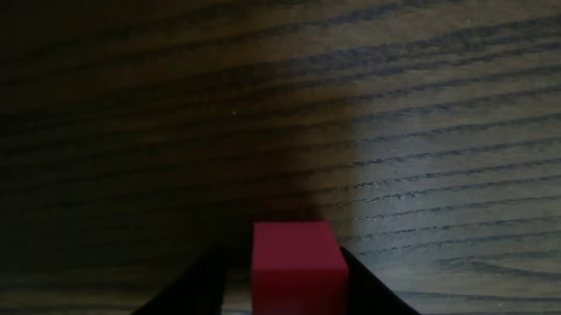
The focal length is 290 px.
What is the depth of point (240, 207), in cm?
10.0
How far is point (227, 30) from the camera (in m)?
0.087
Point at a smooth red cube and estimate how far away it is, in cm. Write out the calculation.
Pixel: (299, 269)
Edge pixels: (252, 268), (347, 268)
Apparent size = 347 - 252 = 95 px
Physical size ≈ 2.5 cm
Depth = focal length × physical size / apparent size = 290 × 2.5 / 95 = 7.6 cm
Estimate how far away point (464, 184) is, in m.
0.101
